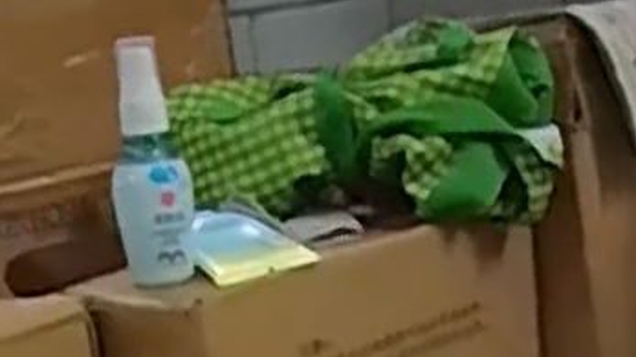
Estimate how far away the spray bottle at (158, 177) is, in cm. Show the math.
Edge pixels: (151, 37), (151, 287)
True span ≈ 12.3 cm
Span in the image = 287 - 37 = 250 px
Focal length ≈ 1360 px
Depth = focal length · true span / span in the image = 1360 · 12.3 / 250 = 66.9 cm
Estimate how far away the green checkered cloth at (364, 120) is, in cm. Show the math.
Edge pixels: (168, 117), (553, 117)
True span ≈ 22.1 cm
Span in the image = 553 - 168 = 385 px
Depth = focal length · true span / span in the image = 1360 · 22.1 / 385 = 78.1 cm
